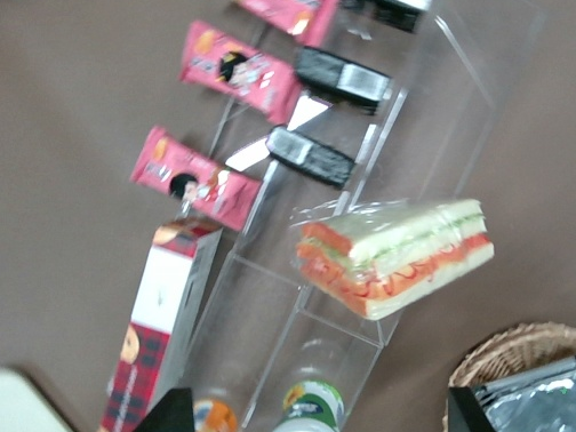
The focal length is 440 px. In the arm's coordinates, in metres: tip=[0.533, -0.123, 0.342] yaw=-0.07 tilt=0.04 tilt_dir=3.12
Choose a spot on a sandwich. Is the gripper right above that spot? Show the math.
Sandwich: pixel (393, 257)
Spot straight below the gripper: (345, 302)
Gap right in the picture ≈ 0.030 m
Gap up in the picture ≈ 0.028 m
Picture right, in the arm's axes = (cos(yaw), sin(yaw)) = (cos(-0.07), sin(-0.07)) = (0.998, -0.070)
Picture up, in the arm's axes = (-sin(yaw), cos(yaw)) = (0.070, 0.998)
Move = gap right * picture right + gap up * picture up = 0.030 * (0.998, -0.070) + 0.028 * (0.070, 0.998) = (0.032, 0.026) m
New position = tip + move = (0.533, -0.123) + (0.032, 0.026) = (0.565, -0.097) m
Length of the move = sqrt(0.032^2 + 0.026^2) = 0.041 m
Lined up (within 0.02 m)? 0.041 >= 0.02, so no
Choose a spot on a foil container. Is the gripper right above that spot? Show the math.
Foil container: pixel (569, 417)
Spot straight below the gripper: (345, 302)
Gap right in the picture ≈ 0.228 m
Gap up in the picture ≈ -0.184 m
Picture right, in the arm's axes = (cos(yaw), sin(yaw)) = (cos(-0.07), sin(-0.07)) = (0.998, -0.070)
Picture up, in the arm's axes = (-sin(yaw), cos(yaw)) = (0.070, 0.998)
Move = gap right * picture right + gap up * picture up = 0.228 * (0.998, -0.070) + (-0.184) * (0.070, 0.998) = (0.215, -0.200) m
New position = tip + move = (0.533, -0.123) + (0.215, -0.200) = (0.748, -0.323) m
Length of the move = sqrt(0.215^2 + (-0.200)^2) = 0.294 m
Lined up (within 0.02 m)? 0.294 >= 0.02, so no
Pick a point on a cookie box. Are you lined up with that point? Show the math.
Cookie box: pixel (153, 332)
Spot straight below the gripper: (345, 302)
Gap right in the picture ≈ -0.185 m
Gap up in the picture ≈ -0.060 m
Picture right, in the arm's axes = (cos(yaw), sin(yaw)) = (cos(-0.07), sin(-0.07)) = (0.998, -0.070)
Picture up, in the arm's axes = (-sin(yaw), cos(yaw)) = (0.070, 0.998)
Move = gap right * picture right + gap up * picture up = -0.185 * (0.998, -0.070) + (-0.060) * (0.070, 0.998) = (-0.189, -0.047) m
New position = tip + move = (0.533, -0.123) + (-0.189, -0.047) = (0.344, -0.170) m
Length of the move = sqrt((-0.189)^2 + (-0.047)^2) = 0.195 m
Lined up (within 0.02 m)? 0.195 >= 0.02, so no
